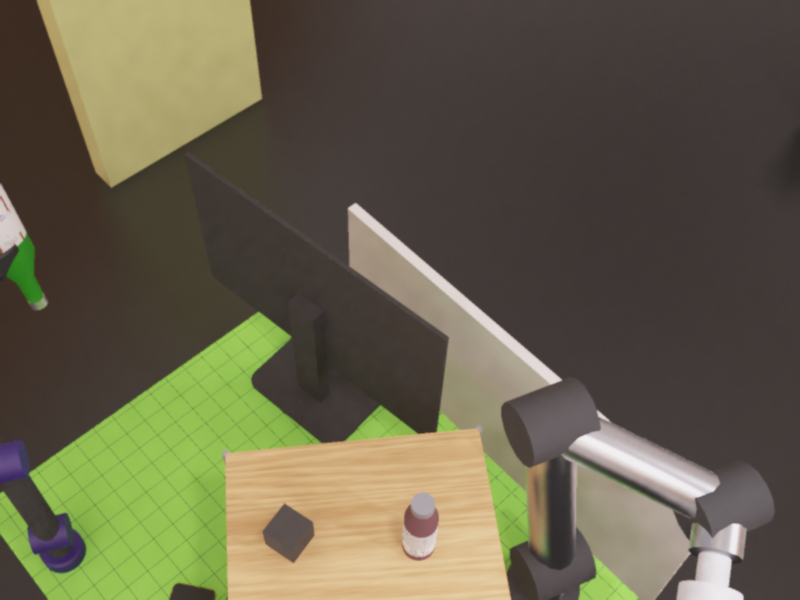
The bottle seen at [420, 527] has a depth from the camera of 1.21 m.
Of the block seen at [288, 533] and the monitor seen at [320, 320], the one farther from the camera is the monitor.
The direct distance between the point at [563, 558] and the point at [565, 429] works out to 0.27 m.
